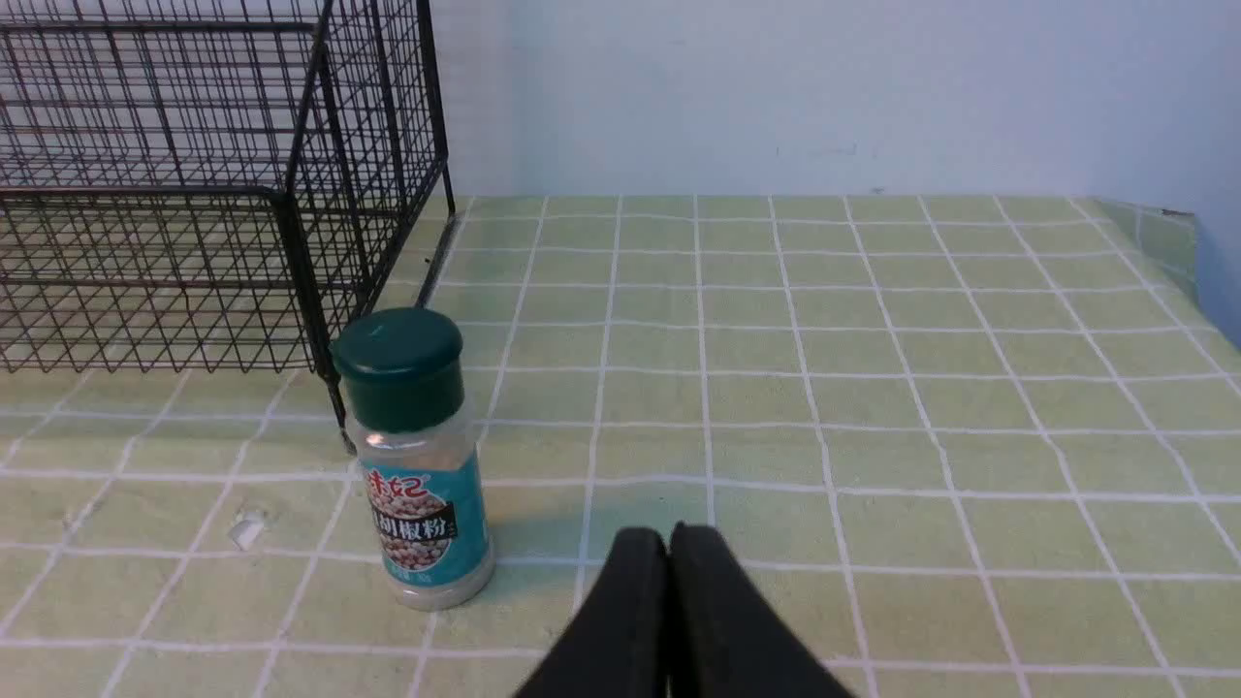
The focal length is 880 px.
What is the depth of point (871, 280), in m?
0.49
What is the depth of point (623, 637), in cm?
8.6
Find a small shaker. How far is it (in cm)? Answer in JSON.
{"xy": [418, 455], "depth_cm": 26.4}
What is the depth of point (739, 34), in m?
0.53
